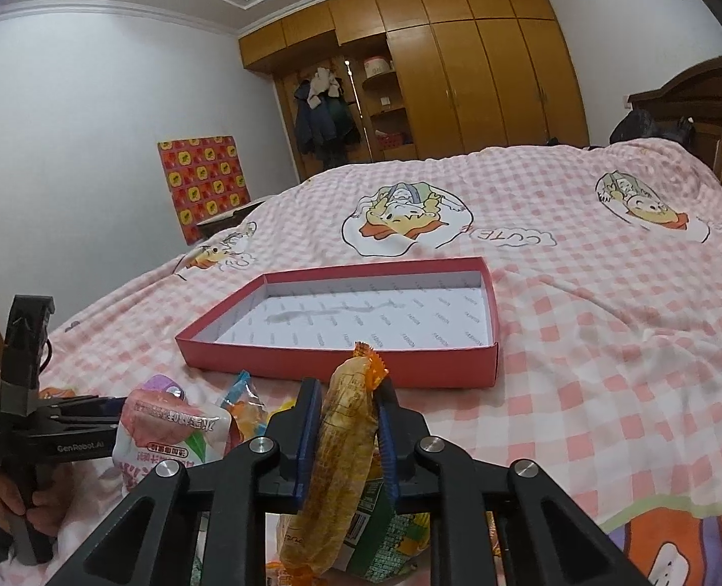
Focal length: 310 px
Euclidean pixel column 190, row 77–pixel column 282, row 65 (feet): 4
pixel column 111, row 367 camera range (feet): 1
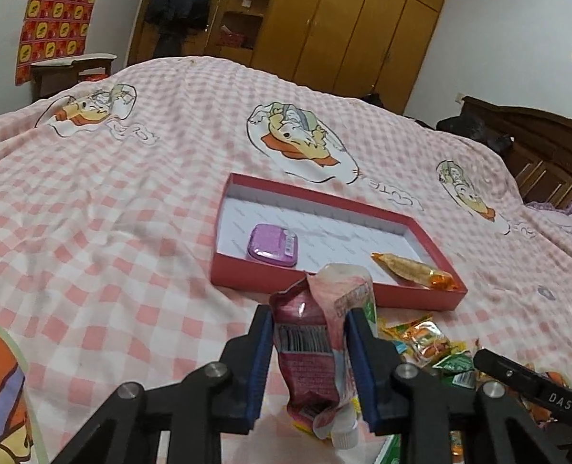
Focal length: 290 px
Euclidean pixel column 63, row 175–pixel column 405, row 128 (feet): 3
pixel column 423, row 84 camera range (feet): 8
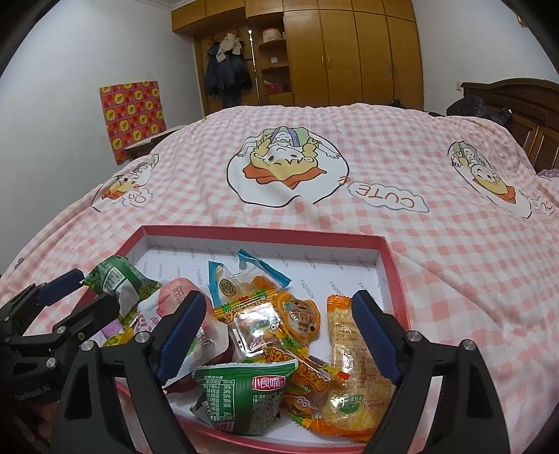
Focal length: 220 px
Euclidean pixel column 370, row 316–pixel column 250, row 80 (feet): 11
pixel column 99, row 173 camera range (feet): 4
